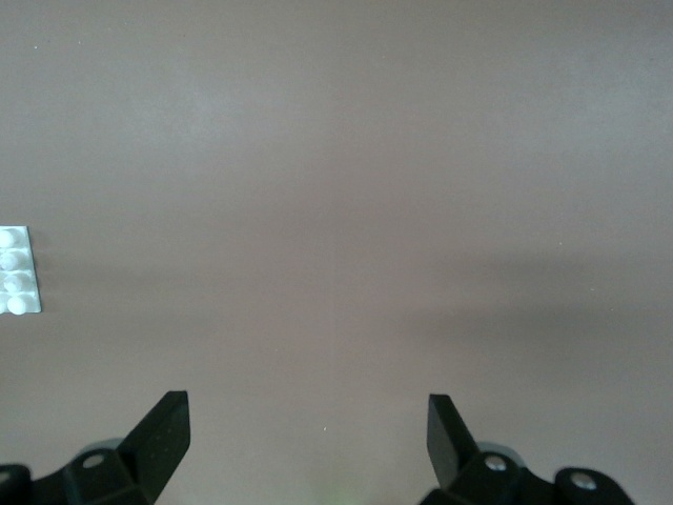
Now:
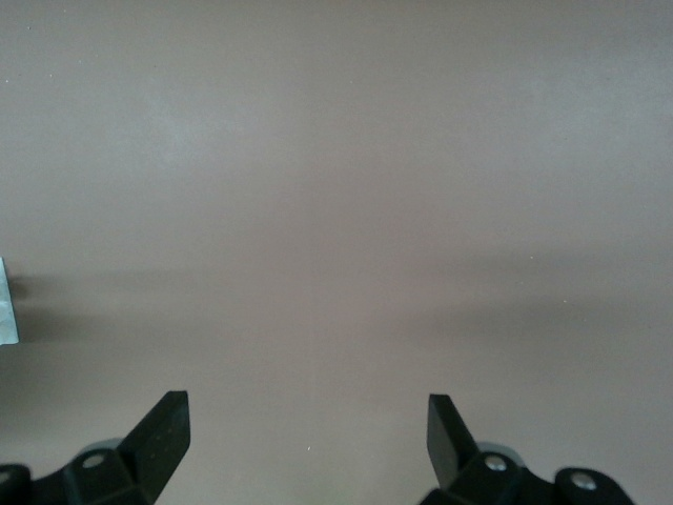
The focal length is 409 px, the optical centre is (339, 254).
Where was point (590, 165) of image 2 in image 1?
[626, 150]
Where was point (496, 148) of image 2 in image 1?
[529, 130]
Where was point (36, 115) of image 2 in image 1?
[63, 83]
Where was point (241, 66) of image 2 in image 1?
[271, 38]
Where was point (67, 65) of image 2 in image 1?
[96, 33]
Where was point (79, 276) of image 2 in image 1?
[101, 247]
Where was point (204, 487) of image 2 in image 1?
[218, 463]
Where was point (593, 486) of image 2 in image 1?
on the gripper
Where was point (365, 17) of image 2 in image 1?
out of view
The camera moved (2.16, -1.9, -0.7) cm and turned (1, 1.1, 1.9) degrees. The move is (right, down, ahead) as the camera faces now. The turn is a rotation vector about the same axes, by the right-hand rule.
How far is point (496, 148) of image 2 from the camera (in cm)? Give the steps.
Same point in image 1: (529, 130)
Lens distortion: small
Without the rotation = (529, 130) rotated by (-1, -1.1, -1.9) degrees = (515, 133)
Disparity in x = 515 − 496 = 19 px
Pixels from centre = 515 − 339 = 176 px
Depth = (focal length × move right − pixels from centre × move ahead) ÷ disparity = (409 × 2.16 − 176 × (-0.7)) ÷ 19 = (883.44 − (-123.2)) ÷ 19 = 1006.64 ÷ 19 = 53.0 cm
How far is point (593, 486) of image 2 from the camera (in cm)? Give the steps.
Same point in image 1: it moves with the camera, so can't triangulate
Depth ≈ 9.2 cm
